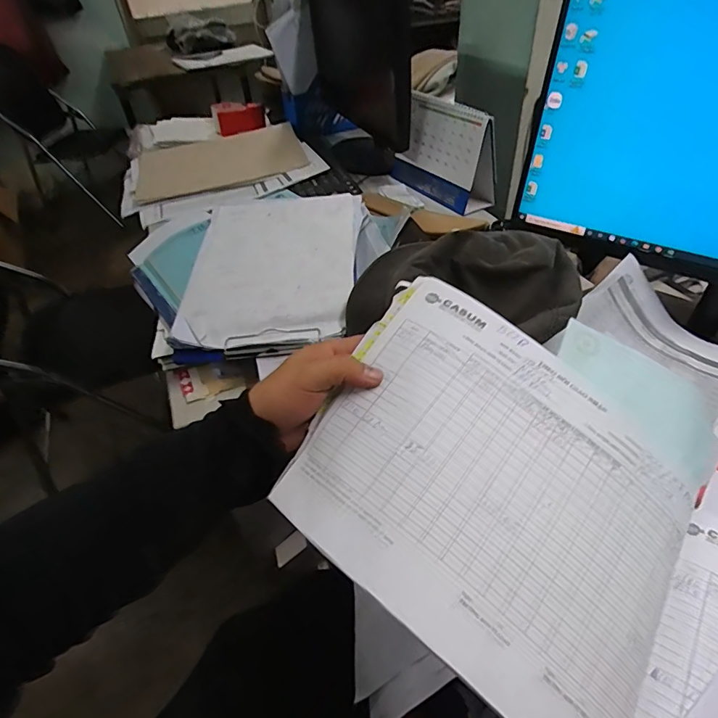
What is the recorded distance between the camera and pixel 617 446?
0.317m

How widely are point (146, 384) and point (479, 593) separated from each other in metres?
0.991

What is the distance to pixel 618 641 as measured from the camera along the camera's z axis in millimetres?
274

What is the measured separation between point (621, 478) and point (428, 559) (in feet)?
0.480

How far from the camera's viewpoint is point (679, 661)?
0.291m

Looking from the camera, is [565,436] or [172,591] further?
[172,591]

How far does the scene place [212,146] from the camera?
3.618 feet

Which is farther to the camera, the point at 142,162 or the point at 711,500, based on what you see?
the point at 142,162

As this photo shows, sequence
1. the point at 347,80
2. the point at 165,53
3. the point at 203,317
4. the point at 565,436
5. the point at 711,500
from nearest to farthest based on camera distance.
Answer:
the point at 565,436 → the point at 711,500 → the point at 203,317 → the point at 347,80 → the point at 165,53

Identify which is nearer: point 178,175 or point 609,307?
point 609,307

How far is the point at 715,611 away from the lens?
30.7 centimetres

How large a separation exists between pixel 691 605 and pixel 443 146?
76.6cm

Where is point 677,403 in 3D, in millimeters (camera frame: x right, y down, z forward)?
(235, 33, 339)

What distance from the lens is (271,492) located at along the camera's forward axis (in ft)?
1.063

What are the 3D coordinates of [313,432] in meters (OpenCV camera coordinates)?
(-0.033, 0.054, 0.337)

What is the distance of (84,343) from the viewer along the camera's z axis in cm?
130.9

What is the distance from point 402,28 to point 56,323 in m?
1.091

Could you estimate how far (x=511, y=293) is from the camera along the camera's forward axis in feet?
1.529

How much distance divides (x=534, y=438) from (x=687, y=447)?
0.400ft

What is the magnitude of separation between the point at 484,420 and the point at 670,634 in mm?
184

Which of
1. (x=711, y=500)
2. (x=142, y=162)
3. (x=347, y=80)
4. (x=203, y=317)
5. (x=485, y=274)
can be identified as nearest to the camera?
(x=711, y=500)

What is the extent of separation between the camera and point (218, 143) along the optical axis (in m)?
1.103

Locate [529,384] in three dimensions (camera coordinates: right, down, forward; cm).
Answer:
(12.1, 1.8, 32.7)
